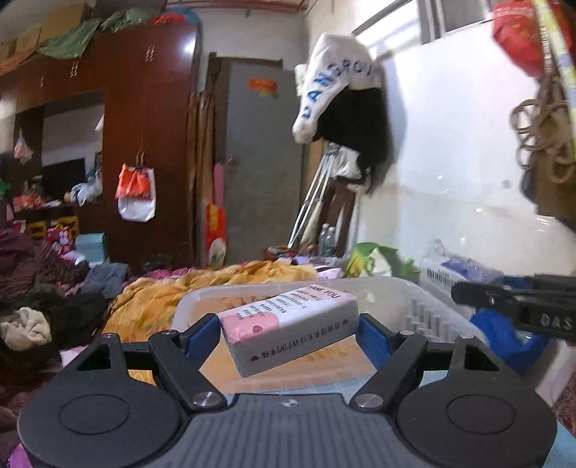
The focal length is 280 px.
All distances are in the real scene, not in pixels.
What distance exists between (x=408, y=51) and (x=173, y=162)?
1.88 m

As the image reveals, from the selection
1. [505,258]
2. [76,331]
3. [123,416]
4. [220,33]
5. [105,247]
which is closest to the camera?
[123,416]

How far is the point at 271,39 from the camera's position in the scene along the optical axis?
2.42m

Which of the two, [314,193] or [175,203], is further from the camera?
[175,203]

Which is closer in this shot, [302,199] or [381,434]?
[381,434]

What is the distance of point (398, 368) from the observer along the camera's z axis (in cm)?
7.2

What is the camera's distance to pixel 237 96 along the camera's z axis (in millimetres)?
2353

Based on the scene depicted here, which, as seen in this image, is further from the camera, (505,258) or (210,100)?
(210,100)

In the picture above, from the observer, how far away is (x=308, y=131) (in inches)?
43.84

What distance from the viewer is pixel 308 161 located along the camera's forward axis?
2702 mm

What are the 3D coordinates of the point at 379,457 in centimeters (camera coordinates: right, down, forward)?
(1.9, 4.4, 3.9)

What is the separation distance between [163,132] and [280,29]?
5.741ft

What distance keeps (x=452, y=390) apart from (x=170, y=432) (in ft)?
0.23

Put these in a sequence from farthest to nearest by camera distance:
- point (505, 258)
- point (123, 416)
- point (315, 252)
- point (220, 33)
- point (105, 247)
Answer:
1. point (220, 33)
2. point (105, 247)
3. point (315, 252)
4. point (505, 258)
5. point (123, 416)

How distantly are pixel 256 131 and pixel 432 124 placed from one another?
73.43 inches

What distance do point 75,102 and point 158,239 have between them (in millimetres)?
1685

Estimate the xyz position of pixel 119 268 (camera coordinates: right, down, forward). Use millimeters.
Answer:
(-867, 164, 1211)

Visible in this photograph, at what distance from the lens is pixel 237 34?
234.1cm

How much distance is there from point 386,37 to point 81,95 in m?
2.46

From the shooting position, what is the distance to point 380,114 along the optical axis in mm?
1225

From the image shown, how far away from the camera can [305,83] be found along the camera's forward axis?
43.64 inches

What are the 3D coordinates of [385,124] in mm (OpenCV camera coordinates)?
(482, -556, 1234)

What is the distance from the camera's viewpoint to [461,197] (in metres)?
0.82
